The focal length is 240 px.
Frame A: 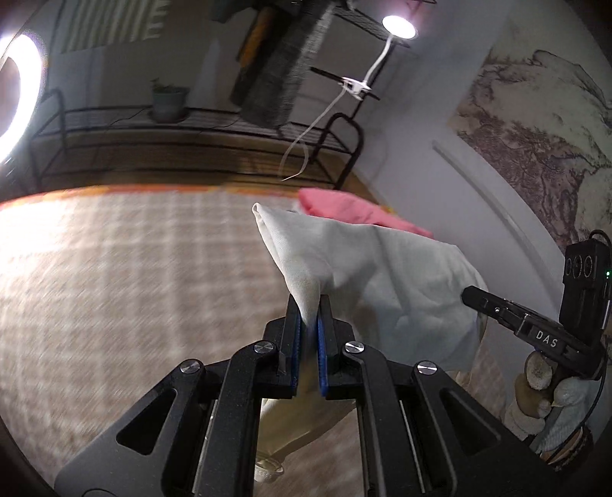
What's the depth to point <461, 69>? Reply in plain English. Depth: 76.5 cm.
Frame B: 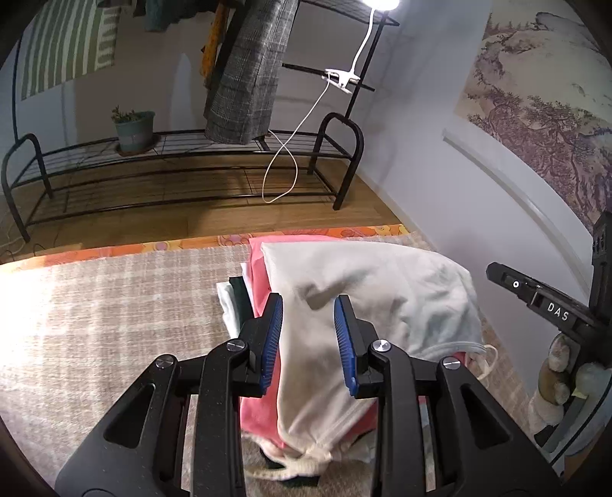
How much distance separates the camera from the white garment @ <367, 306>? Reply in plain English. Depth: 19.2 cm.
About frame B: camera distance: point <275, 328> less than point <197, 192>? Yes
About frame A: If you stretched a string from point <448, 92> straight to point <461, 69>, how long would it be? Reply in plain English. Approximately 17.1 cm.
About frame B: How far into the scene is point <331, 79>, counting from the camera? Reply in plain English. 63.0 cm or so.
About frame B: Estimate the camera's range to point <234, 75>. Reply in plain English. Looks like 43.7 cm.
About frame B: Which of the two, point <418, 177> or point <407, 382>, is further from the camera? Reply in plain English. Point <418, 177> is the more distant one.
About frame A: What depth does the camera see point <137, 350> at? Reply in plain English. Point <137, 350> sits about 18.2 cm away.
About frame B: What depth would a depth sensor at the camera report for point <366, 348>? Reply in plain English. The depth is 8.1 cm.
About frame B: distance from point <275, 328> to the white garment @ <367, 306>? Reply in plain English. Around 11.3 cm.
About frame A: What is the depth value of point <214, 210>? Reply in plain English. Estimated at 36.2 cm.
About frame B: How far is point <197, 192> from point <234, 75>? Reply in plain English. Looks like 55.0 cm.
